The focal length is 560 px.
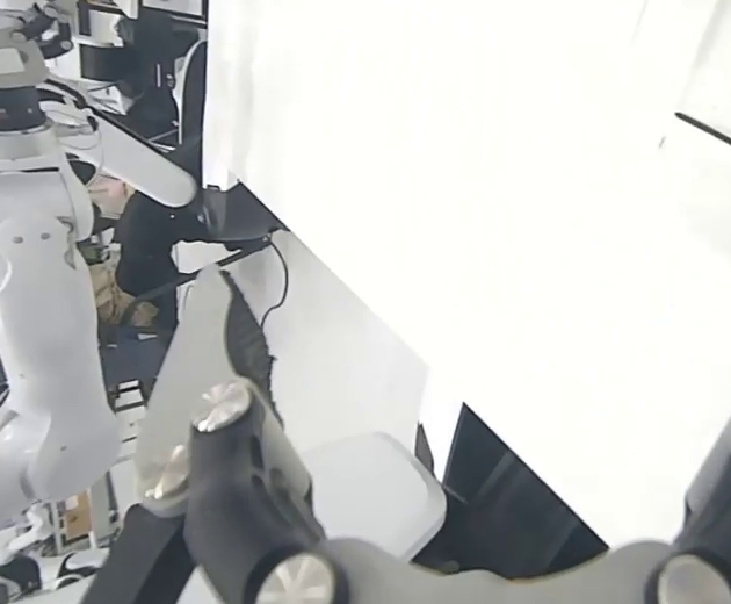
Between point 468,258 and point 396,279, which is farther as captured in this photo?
point 396,279

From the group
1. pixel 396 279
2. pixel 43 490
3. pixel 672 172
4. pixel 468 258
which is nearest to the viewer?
pixel 672 172

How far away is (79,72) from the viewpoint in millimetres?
2821

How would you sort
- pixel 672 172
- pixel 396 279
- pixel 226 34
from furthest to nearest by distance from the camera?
pixel 226 34 → pixel 396 279 → pixel 672 172

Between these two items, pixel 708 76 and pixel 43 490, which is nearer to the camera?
pixel 708 76

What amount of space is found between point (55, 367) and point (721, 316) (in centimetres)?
67.3

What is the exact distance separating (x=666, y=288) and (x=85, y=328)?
2.049 ft

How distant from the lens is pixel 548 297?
0.261m

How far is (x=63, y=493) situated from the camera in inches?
29.51

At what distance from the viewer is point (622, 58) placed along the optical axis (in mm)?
200

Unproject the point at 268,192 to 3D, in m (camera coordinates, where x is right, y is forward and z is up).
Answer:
(-0.090, 0.586, 0.118)

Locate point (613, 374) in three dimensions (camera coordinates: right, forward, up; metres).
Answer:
(0.119, 0.232, -0.035)

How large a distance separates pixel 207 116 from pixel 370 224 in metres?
0.435

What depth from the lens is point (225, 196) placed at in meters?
1.873

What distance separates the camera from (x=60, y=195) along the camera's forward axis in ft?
1.940

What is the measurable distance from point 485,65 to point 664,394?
0.198 meters

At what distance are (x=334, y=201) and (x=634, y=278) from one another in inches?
11.54

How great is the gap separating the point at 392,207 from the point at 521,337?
147mm

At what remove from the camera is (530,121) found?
25.3cm

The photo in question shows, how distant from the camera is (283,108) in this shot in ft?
1.726

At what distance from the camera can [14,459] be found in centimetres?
72.1

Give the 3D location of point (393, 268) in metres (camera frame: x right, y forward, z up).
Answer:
(0.027, 0.391, 0.026)

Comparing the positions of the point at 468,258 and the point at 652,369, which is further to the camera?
the point at 468,258
